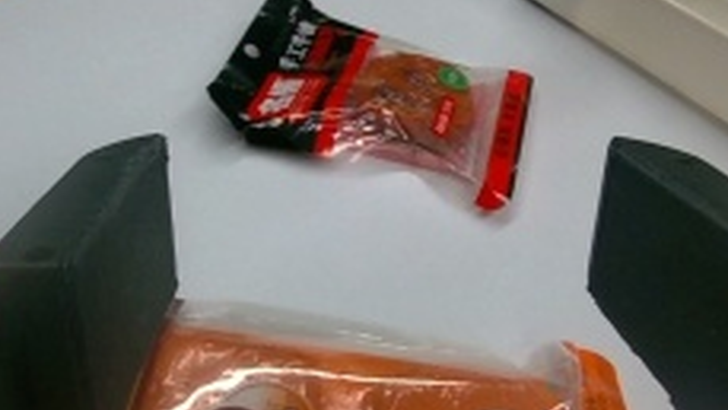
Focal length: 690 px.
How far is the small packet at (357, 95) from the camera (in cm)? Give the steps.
True span ≈ 15.1 cm
Edges: (237, 50), (517, 156)
Apparent span = √((517 - 237)² + (156 - 50)²) = 299 px
Depth = focal length · true span / apparent span = 690 · 15.1 / 299 = 34.8 cm
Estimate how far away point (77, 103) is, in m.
0.338
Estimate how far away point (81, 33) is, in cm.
37.5
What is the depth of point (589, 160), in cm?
35.9
